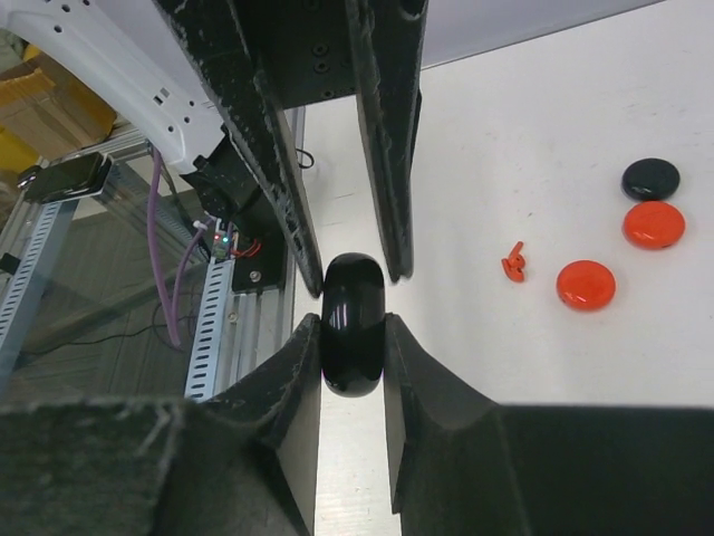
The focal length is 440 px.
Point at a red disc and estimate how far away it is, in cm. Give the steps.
Pixel: (586, 285)
Edge pixels: (586, 260), (586, 309)
Size in the image = 309 - 260 = 49 px
True size ~ 4.7 cm
Distance from the camera = focal length * true size / size in the image = 440 * 4.7 / 49 = 42.2 cm
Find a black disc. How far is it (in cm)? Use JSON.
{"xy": [650, 179], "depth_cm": 42.1}
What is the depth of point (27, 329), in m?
0.657
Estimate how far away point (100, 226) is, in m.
0.758
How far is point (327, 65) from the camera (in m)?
0.154
